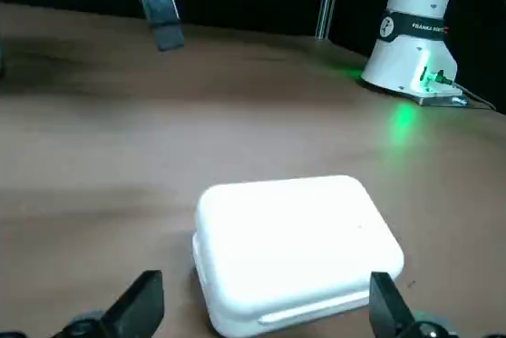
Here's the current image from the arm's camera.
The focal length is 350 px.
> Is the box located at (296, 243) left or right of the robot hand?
Right, that's it.
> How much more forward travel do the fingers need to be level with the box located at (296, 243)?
2.5 cm forward.
